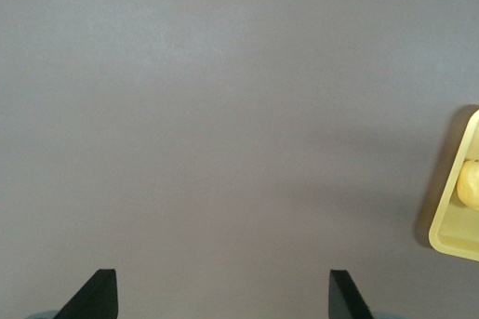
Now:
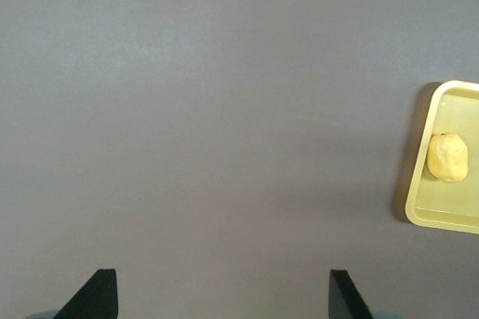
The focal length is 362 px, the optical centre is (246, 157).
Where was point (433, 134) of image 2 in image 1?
[467, 159]
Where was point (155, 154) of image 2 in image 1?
[175, 157]
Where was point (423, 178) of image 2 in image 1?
[451, 203]
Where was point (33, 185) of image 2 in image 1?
[52, 177]
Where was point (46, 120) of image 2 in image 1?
[69, 114]
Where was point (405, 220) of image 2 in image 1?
[427, 245]
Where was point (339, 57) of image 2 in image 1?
[373, 71]
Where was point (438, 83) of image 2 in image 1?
[477, 106]
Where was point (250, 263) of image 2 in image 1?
[262, 274]
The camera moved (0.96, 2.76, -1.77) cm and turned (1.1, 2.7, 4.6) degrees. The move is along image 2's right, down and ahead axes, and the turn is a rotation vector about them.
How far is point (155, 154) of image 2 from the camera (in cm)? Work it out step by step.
Match in image 1: (175, 157)
Lens distortion: small
Corrected for the turn = (175, 157) rotated by (-1.1, -2.7, -4.6) degrees = (158, 170)
Disparity in y = 170 - 154 = 16 px
Pixels from centre = 170 - 157 = 13 px
Depth = (focal length * move down - pixels from centre * move ahead) / disparity = (362 * 2.76 - 13 * (-1.77)) / 16 = (999.12 - (-23.01)) / 16 = 1022.13 / 16 = 63.9 cm
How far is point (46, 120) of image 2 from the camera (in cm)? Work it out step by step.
Match in image 1: (69, 114)
Lens distortion: small
Corrected for the turn = (69, 114) rotated by (-1.1, -2.7, -4.6) degrees = (45, 135)
Disparity in y = 135 - 120 = 15 px
Pixels from centre = 135 - 157 = -22 px
Depth = (focal length * move down - pixels from centre * move ahead) / disparity = (362 * 2.76 - (-22) * (-1.77)) / 15 = (999.12 - 38.94) / 15 = 960.18 / 15 = 64.0 cm
